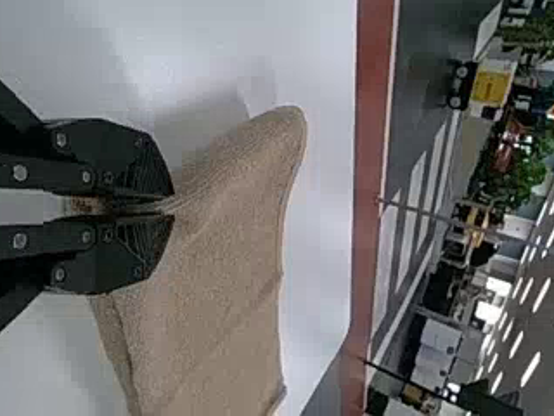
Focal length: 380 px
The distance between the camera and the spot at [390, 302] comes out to 5.5 m.
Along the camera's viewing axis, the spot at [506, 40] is 6.8 m out.
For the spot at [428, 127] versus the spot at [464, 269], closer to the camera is the spot at [428, 127].
